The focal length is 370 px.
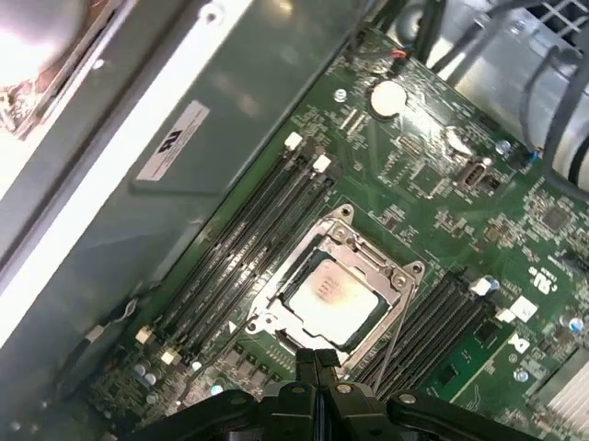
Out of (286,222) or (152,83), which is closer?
(152,83)

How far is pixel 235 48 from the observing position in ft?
0.351

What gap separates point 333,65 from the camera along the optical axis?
0.218 meters

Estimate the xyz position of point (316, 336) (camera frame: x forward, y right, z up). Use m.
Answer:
(0.225, 0.014, -0.068)

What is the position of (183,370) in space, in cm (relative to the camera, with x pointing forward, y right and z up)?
(22.1, -6.7, -8.9)

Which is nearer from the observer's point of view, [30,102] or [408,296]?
[408,296]

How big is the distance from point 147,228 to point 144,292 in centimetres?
9.6

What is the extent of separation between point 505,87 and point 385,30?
3.29 inches

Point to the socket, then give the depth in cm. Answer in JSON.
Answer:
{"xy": [350, 234], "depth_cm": 22.1}

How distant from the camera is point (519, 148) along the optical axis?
0.707 ft

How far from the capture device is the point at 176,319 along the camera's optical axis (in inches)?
9.21

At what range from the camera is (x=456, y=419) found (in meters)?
0.095

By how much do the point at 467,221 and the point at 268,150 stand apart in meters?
0.129

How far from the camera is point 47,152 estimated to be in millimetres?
77

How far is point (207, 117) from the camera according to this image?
0.125 meters

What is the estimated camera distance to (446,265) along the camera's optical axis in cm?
22.3

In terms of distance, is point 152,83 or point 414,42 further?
point 414,42

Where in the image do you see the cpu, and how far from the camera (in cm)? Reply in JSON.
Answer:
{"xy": [330, 298], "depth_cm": 22.1}

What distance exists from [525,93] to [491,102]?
0.069ft
